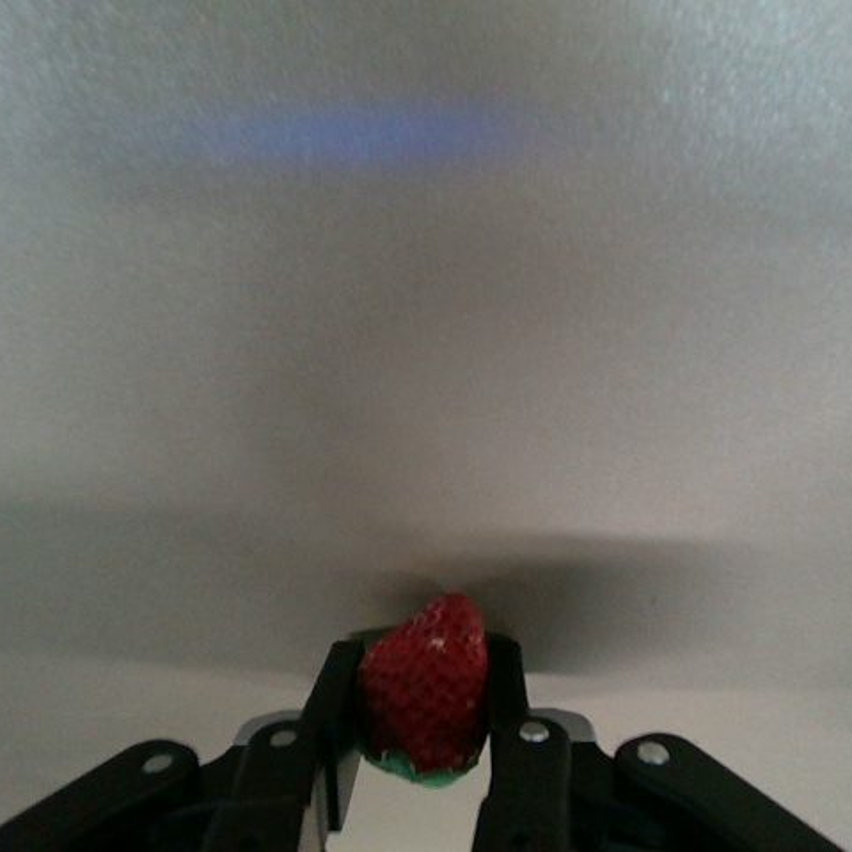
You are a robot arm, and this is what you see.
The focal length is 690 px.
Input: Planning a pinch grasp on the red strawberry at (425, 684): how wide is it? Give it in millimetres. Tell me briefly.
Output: It measures about 26mm.
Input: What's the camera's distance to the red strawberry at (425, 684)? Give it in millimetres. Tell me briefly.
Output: Somewhere near 132mm.
